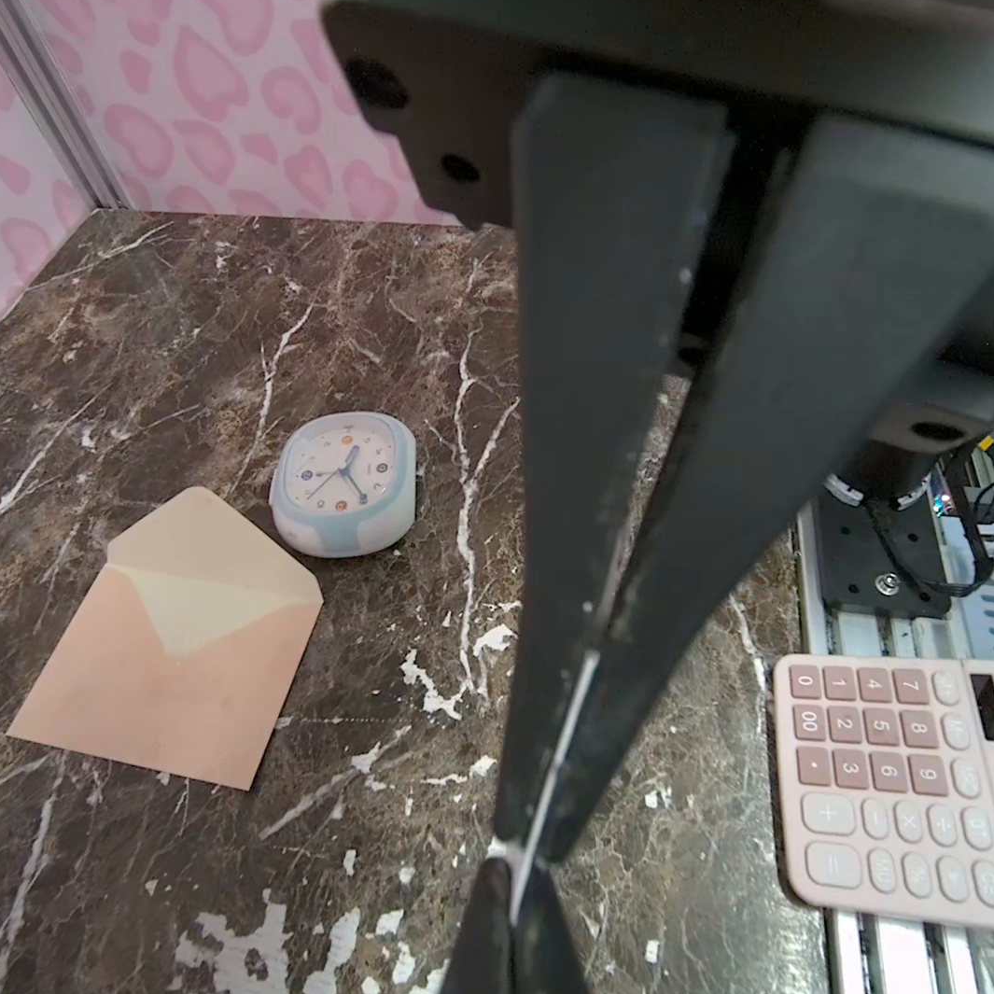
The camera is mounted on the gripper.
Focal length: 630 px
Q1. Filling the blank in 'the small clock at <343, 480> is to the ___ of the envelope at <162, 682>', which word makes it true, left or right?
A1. right

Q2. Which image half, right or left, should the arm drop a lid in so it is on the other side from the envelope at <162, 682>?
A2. right

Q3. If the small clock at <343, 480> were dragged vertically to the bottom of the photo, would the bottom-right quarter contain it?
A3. no

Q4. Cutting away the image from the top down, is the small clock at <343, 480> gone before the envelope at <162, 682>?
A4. yes

